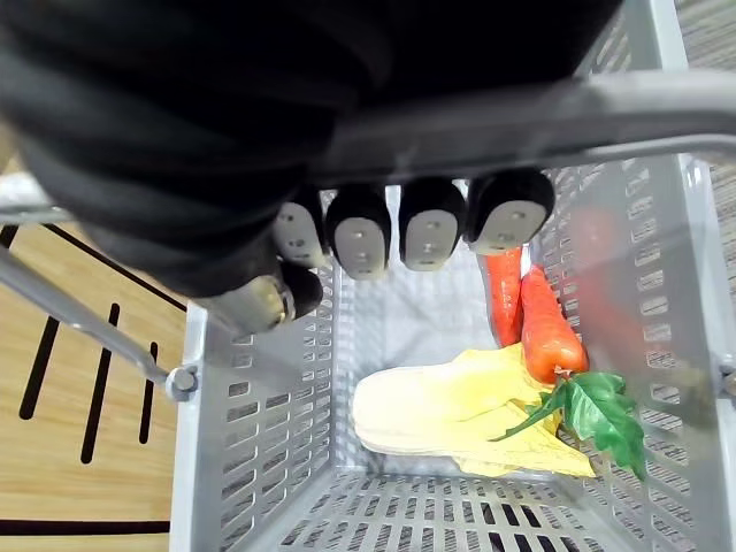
(1) Less than 200 millimetres from the camera: is that where the pale yellow vegetable located at (459, 409) is?
Solution: No
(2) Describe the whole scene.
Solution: A black robotic hand with pale grey fingertips hangs over a grey plastic basket with perforated sides. Inside the basket are a pale yellow cabbage and red-orange carrot-like vegetables, one with a green leafy top. A light wood surface with dark slots or lines is visible to the left of the basket.
(3) Kindly provide the distance between the spot at pixel (526, 338) and the pale yellow vegetable located at (459, 409). Measure in mm.
Solution: 85 millimetres
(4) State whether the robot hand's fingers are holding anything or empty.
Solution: Empty
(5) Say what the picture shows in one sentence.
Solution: A black robotic hand is above a grey plastic basket holding a pale yellow cabbage and red-orange carrot-like vegetables.
(6) Is it the spot at pixel (427, 514) or the spot at pixel (515, 380) that's farther from the camera?
Solution: The spot at pixel (515, 380)
